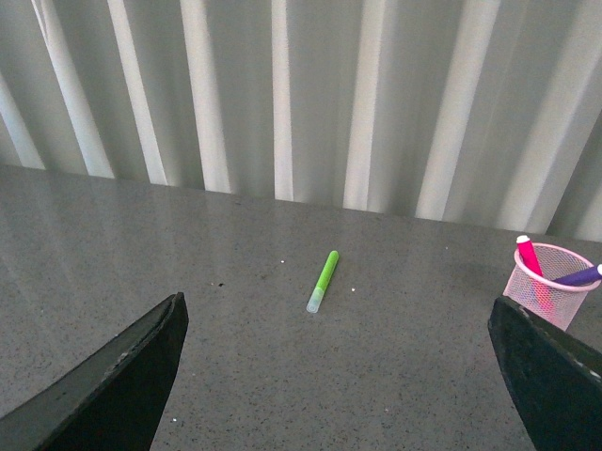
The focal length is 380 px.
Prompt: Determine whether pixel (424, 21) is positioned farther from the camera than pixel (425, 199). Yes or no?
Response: No

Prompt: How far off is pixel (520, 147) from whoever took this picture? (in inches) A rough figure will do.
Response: Around 25 inches.

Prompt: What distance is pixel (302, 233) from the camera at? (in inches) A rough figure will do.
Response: 26 inches or so.

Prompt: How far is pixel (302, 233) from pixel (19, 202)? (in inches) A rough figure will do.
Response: My estimate is 22 inches.

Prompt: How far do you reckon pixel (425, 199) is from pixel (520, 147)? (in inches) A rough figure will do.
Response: It comes to 7 inches.

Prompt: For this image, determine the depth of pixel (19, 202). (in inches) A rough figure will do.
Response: Around 29 inches.

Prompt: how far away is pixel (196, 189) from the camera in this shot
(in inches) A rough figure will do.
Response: That's 32 inches.

